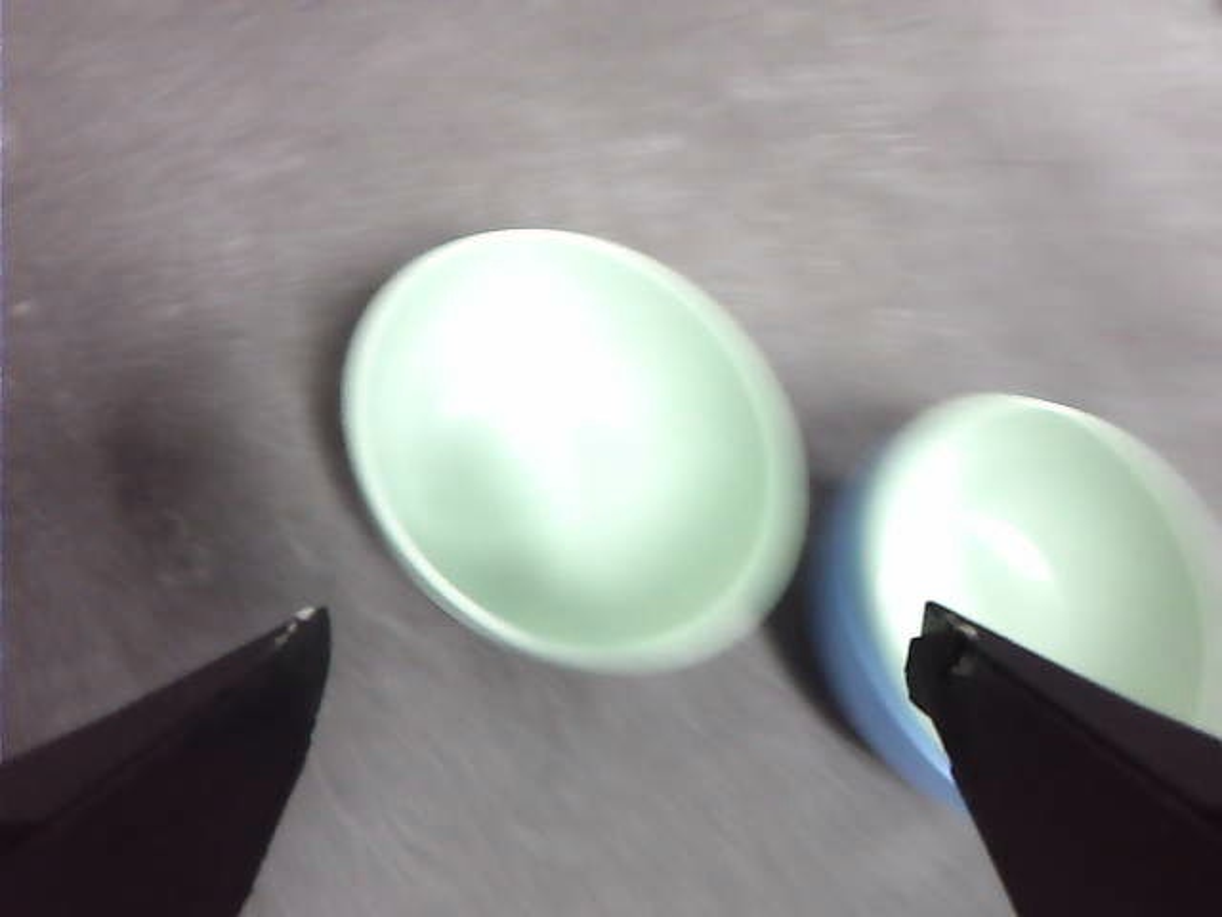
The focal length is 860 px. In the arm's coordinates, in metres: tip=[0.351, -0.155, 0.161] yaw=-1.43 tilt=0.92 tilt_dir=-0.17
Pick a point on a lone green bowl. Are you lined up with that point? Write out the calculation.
Lone green bowl: at (573, 440)
Going straight down, the gripper lands at: (438, 783)
Error right in the image ~ 0.035 m
Error up in the image ~ 0.116 m
Image right, in the arm's axes = (cos(yaw), sin(yaw)) = (cos(-1.43), sin(-1.43)) = (0.140, -0.990)
Image up, in the arm's axes = (-sin(yaw), cos(yaw)) = (0.990, 0.140)
Move = error right * image right + error up * image up = 0.035 * (0.140, -0.990) + 0.116 * (0.990, 0.140) = (0.120, -0.018) m
Target = tip + move = (0.351, -0.155) + (0.120, -0.018) = (0.471, -0.173) m
Distance to move = sqrt(0.120**2 + (-0.018)**2) = 0.121 m
Lined up (within 0.02 m)? 0.121 >= 0.02, so no
